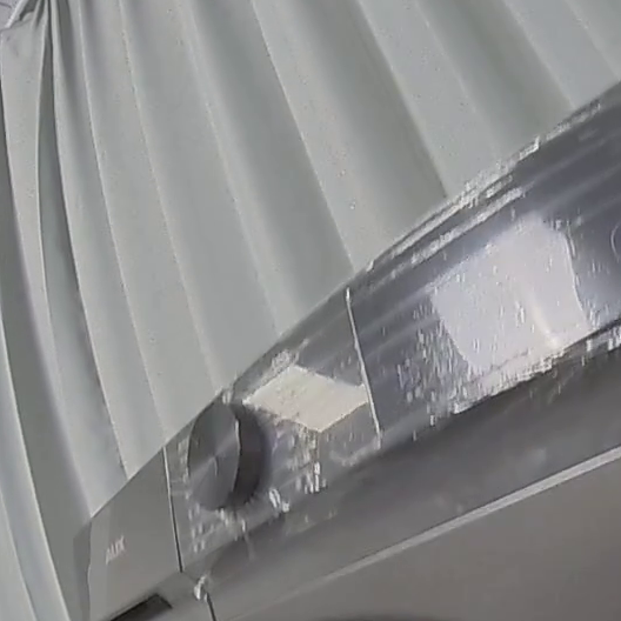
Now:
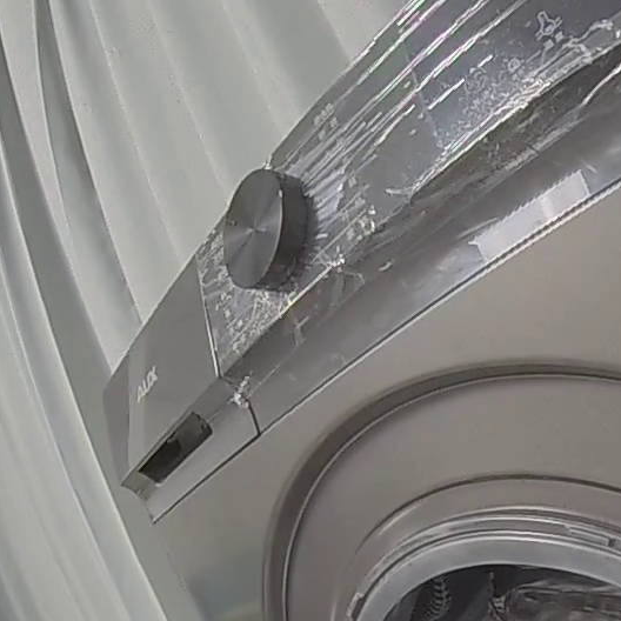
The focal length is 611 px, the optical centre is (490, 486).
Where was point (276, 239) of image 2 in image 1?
[235, 473]
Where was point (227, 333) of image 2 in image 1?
[189, 534]
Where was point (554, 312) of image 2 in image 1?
[471, 587]
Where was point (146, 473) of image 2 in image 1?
out of view
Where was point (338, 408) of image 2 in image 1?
out of view
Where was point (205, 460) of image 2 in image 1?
out of view
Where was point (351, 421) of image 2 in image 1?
out of view
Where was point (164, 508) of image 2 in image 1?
out of view
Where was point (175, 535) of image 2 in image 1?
out of view
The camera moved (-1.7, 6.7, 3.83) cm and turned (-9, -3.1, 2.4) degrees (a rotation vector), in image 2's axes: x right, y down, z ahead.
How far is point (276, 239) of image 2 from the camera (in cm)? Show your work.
Match in image 1: (235, 473)
Lens distortion: too large to triangulate
Depth by eye ≈ 26.0 cm
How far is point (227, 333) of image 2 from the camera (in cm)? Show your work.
Match in image 1: (189, 534)
Lens distortion: too large to triangulate
Depth by eye ≈ 32.1 cm
